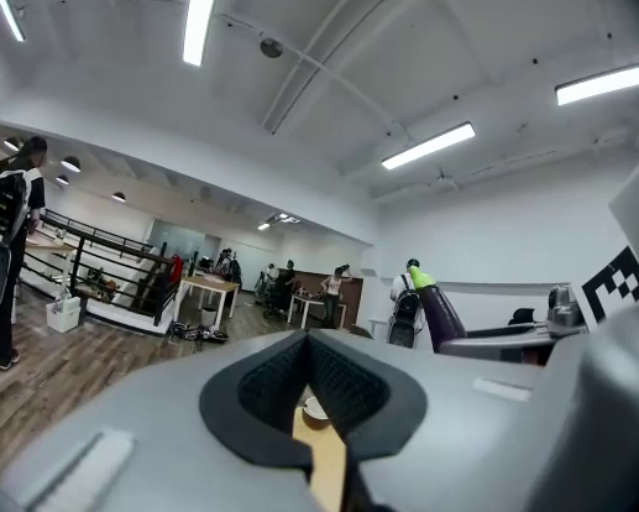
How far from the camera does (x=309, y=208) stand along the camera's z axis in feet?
10.721

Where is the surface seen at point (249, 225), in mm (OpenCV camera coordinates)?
(-2403, -1019, 6032)

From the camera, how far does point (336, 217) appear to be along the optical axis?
3615 millimetres

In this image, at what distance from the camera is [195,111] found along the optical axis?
2096mm

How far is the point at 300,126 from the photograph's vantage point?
2.743 metres

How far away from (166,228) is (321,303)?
5247 millimetres

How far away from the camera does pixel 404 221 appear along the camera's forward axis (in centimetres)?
378.9

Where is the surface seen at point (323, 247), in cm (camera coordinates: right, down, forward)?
(12.5, -26.8, 626.8)

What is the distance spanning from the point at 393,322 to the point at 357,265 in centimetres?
252.6

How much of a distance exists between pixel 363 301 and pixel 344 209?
214.9 cm

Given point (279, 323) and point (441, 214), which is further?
point (279, 323)

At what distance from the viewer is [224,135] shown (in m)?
2.396

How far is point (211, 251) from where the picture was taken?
561.0 cm

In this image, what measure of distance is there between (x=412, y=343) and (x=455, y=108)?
10.483 feet

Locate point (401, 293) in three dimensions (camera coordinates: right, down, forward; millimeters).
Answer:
(1129, 532, 2485)

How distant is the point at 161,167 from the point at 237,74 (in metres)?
1.762

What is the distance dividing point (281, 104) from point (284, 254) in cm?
494.1

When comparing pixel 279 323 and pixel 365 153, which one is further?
pixel 279 323

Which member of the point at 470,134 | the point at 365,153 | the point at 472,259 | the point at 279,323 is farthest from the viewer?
the point at 279,323

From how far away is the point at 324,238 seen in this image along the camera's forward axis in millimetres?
6307

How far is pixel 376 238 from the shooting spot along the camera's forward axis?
423.5 cm

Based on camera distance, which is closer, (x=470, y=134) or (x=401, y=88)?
(x=470, y=134)

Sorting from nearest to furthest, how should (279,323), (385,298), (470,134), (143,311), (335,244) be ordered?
(470,134)
(143,311)
(385,298)
(279,323)
(335,244)
